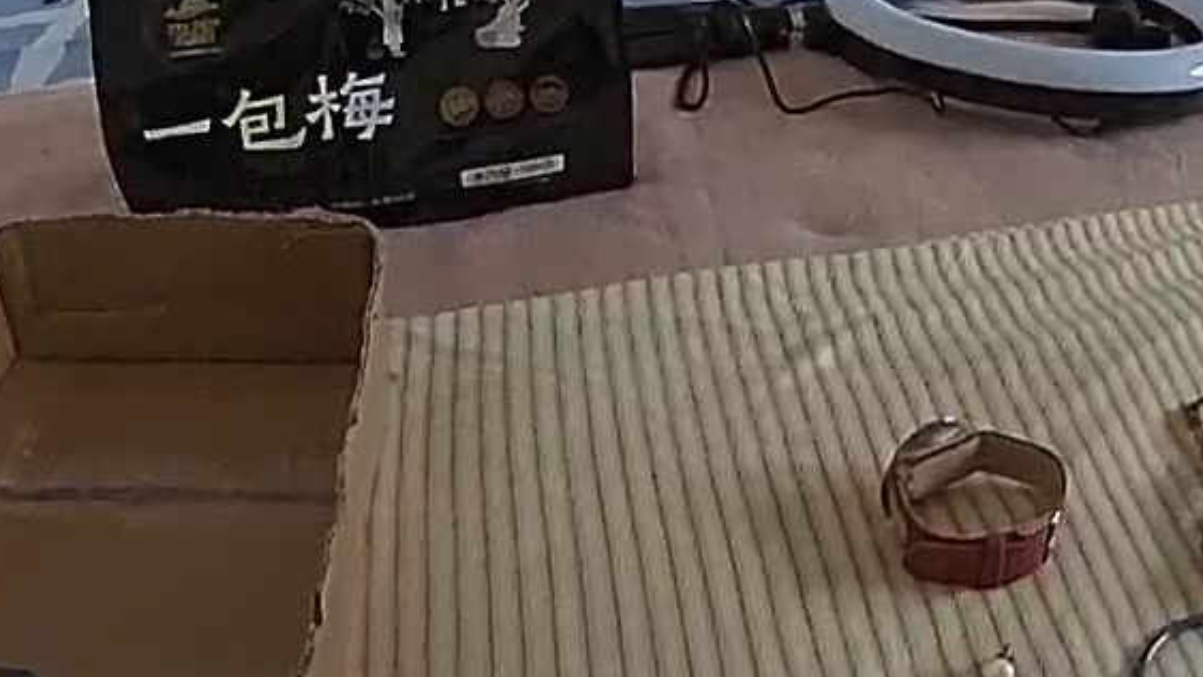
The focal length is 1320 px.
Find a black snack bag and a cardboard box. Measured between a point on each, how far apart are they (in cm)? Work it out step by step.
Black snack bag: at (386, 50), depth ~ 56.8 cm
Cardboard box: at (88, 465), depth ~ 44.1 cm
Difference across the image ~ 19.0 cm
Depth difference = 56.8 - 44.1 = 12.7 cm
Distance = sqrt(difference across the image**2 + depth difference**2) = sqrt(19.0**2 + 12.7**2) = 22.9 cm
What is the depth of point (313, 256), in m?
0.468
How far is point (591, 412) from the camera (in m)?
0.473
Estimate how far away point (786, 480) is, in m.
0.439
